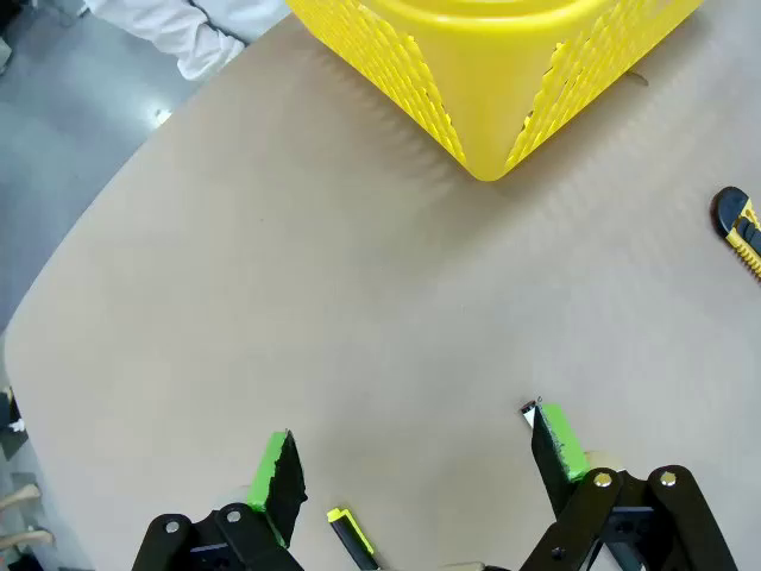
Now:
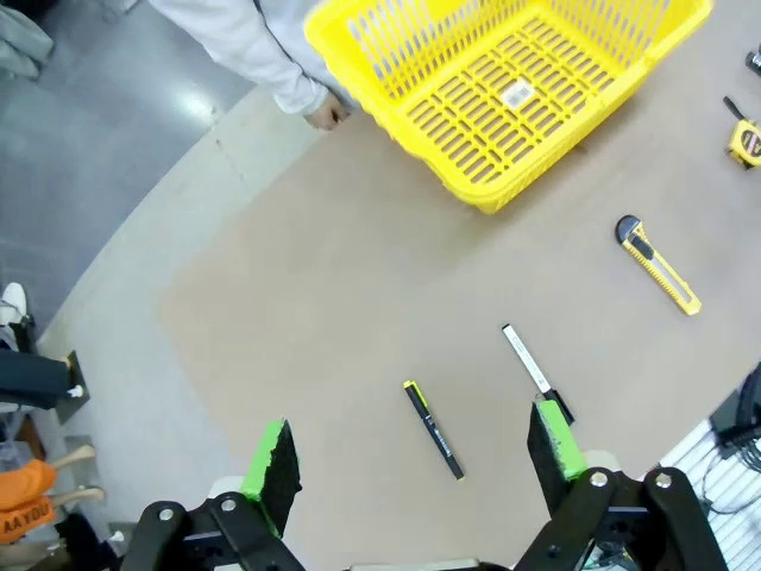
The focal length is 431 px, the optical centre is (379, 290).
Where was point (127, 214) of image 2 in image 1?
[69, 230]
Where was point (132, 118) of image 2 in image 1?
[79, 125]
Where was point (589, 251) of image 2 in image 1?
[673, 250]
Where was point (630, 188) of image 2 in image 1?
[721, 144]
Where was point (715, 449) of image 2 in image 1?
out of view
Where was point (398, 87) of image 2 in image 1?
out of view
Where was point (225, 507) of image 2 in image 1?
on the gripper
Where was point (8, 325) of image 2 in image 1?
out of view
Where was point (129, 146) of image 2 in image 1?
[74, 156]
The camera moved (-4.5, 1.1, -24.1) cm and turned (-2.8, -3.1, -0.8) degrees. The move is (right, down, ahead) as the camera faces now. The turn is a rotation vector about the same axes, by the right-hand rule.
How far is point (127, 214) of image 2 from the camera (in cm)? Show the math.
Same point in image 1: (69, 230)
Lens distortion: too large to triangulate
Estimated depth ≈ 180.5 cm
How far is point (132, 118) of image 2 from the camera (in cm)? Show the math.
Same point in image 1: (79, 125)
Lens distortion: too large to triangulate
Estimated depth ≈ 189.9 cm
